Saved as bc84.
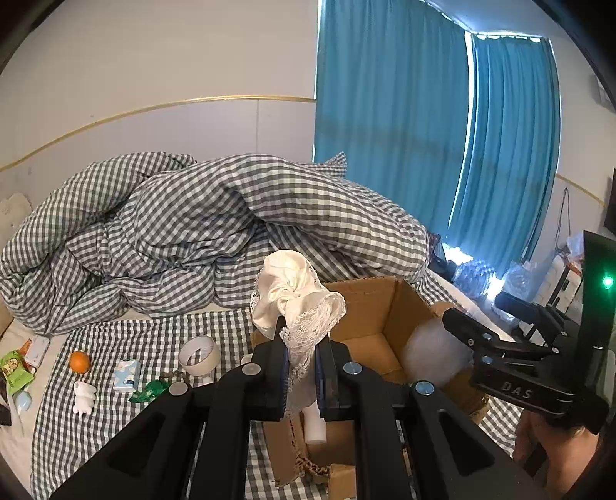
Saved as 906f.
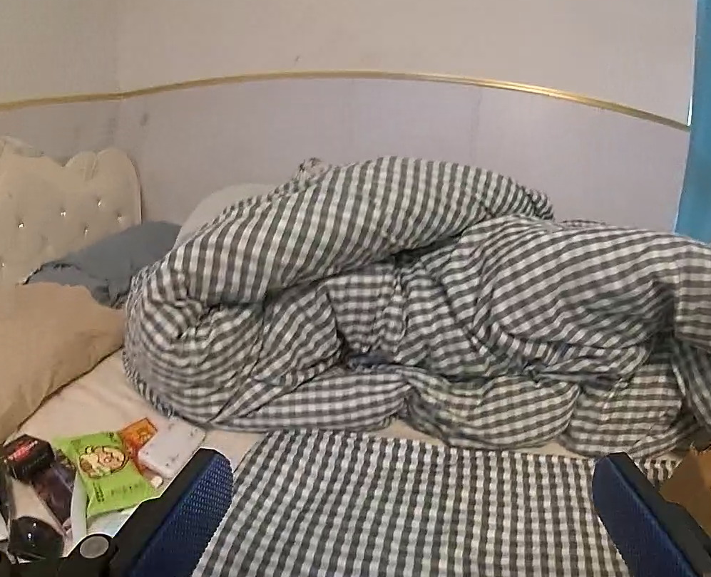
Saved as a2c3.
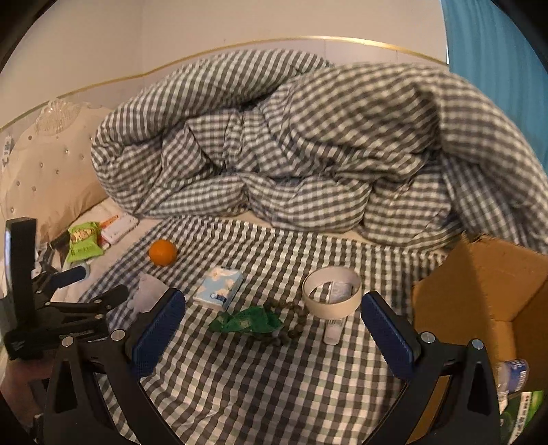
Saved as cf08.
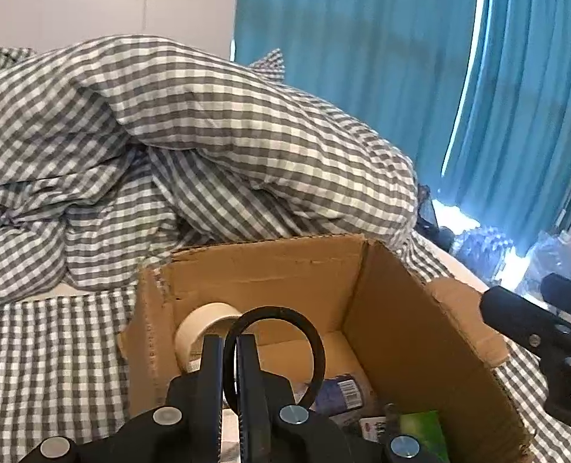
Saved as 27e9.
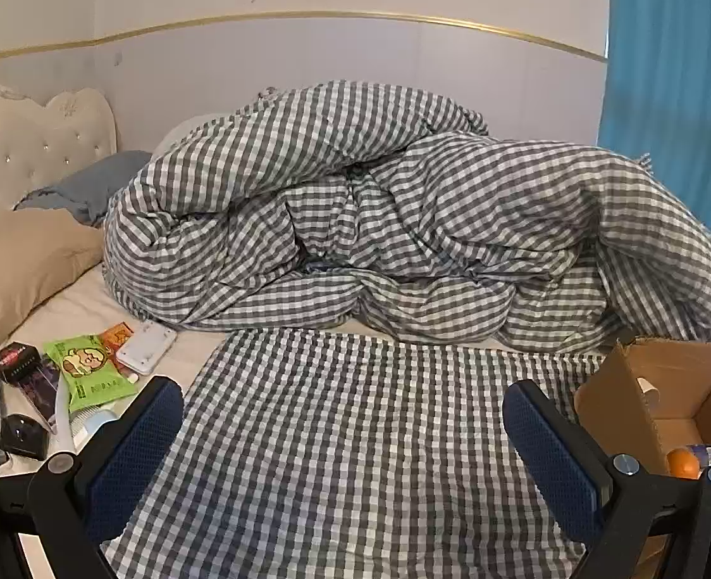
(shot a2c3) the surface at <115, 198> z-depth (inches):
16.3
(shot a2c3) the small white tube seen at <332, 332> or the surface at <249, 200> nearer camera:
small white tube seen at <332, 332>
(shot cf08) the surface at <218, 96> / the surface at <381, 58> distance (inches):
63.1
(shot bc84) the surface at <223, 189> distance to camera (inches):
15.9
